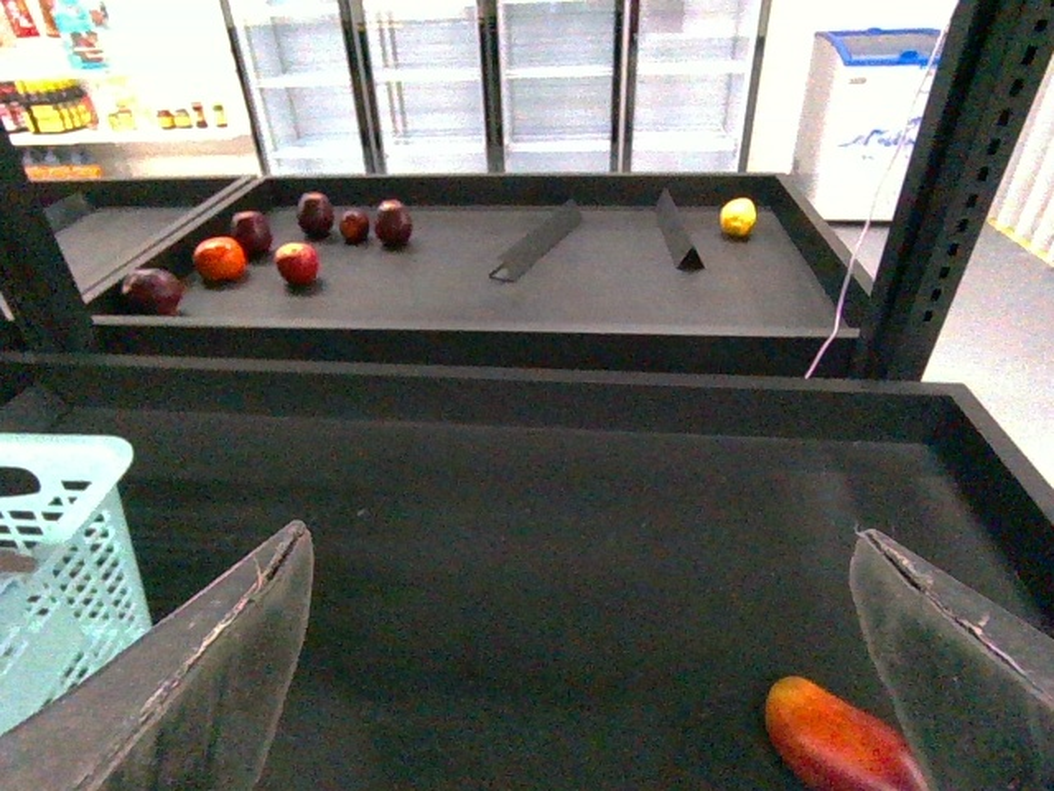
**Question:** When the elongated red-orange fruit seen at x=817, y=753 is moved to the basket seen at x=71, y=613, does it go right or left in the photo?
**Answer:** left

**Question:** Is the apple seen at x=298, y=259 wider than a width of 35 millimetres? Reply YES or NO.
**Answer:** YES

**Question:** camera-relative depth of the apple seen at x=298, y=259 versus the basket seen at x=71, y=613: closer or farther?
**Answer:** farther

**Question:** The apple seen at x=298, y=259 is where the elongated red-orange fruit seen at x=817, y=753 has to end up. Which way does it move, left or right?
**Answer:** left

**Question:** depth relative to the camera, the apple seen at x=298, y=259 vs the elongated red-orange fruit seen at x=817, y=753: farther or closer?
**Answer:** farther

